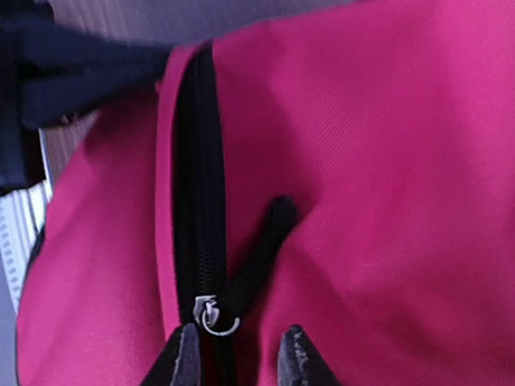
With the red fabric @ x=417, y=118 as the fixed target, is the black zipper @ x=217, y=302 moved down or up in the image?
Up.
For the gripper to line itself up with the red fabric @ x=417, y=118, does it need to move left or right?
Right.
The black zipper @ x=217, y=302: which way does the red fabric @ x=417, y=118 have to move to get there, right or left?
Left.
